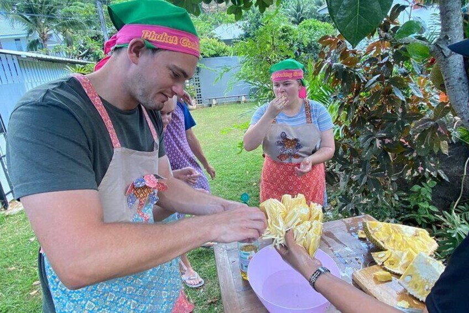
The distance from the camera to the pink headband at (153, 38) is 85.1 centimeters.
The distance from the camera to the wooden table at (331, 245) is 113.8 centimeters.
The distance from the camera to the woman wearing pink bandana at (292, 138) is 169.4 centimeters.
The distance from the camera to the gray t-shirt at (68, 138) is 72.1 centimeters.
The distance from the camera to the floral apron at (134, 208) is 93.7 centimeters.
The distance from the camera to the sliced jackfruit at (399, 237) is 105.6 centimeters.
